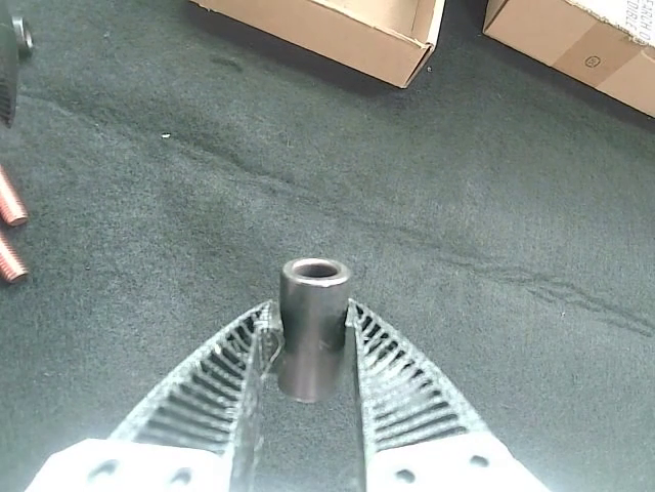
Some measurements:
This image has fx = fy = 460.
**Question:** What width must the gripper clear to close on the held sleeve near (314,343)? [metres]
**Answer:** I'd estimate 0.016 m.

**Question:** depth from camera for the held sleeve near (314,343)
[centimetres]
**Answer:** The held sleeve near (314,343) sits about 12.1 cm away.

